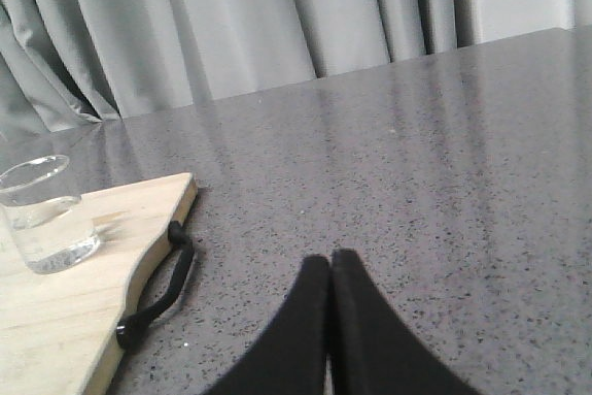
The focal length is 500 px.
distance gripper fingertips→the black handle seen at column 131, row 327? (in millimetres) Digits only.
181
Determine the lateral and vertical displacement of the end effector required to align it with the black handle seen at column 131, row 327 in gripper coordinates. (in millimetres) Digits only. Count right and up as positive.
[-101, -101]
